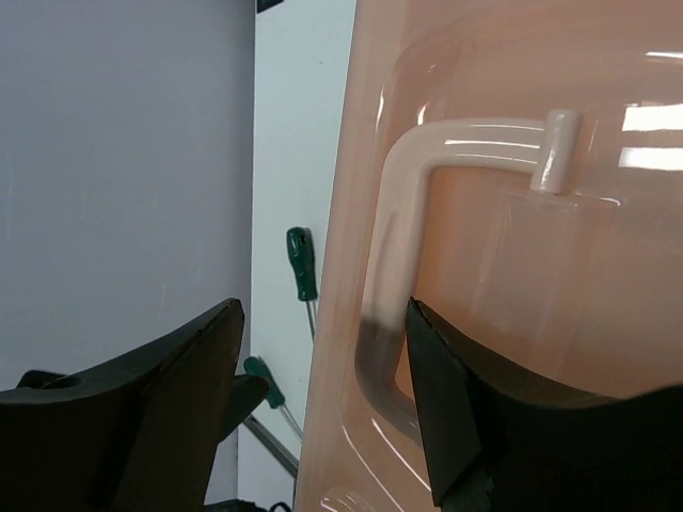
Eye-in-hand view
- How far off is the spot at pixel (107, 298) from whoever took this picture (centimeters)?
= 61.1
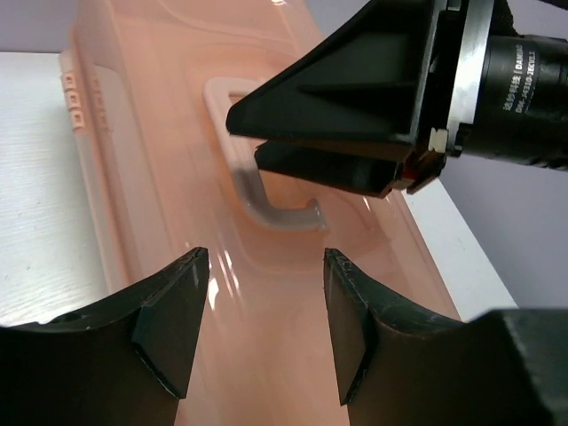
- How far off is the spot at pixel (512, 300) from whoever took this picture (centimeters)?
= 66.2
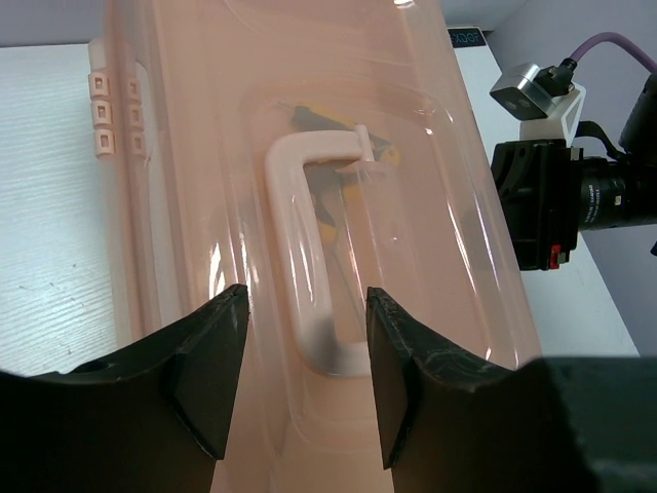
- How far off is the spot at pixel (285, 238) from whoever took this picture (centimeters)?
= 16.9
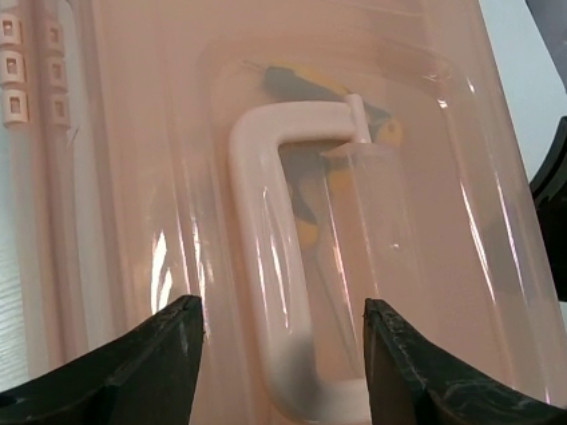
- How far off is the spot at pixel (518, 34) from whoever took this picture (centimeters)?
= 64.8
